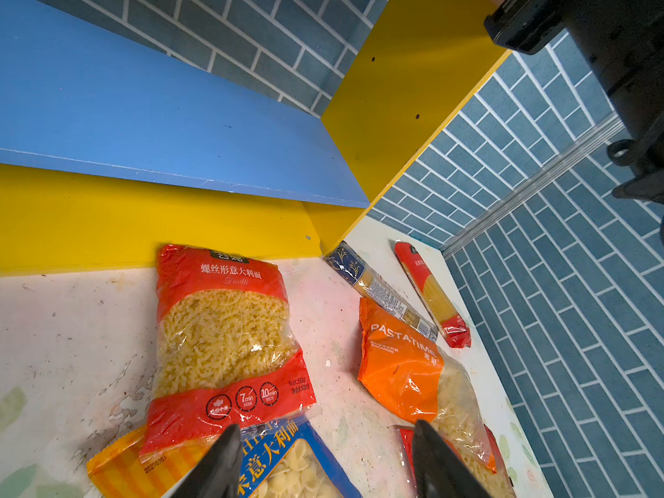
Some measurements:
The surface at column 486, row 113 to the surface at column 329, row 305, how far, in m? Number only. 0.536
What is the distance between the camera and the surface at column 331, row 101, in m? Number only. 0.577
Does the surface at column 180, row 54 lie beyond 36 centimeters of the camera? Yes.
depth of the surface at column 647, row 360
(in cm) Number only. 55.8
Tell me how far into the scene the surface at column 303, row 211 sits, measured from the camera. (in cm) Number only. 57.8
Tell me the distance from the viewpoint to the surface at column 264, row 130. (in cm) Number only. 40.1
